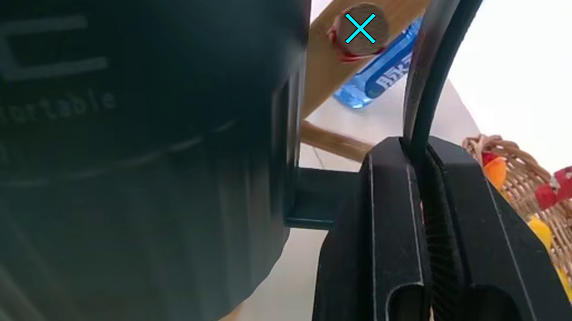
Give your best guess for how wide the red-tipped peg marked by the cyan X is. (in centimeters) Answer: 1.9 cm
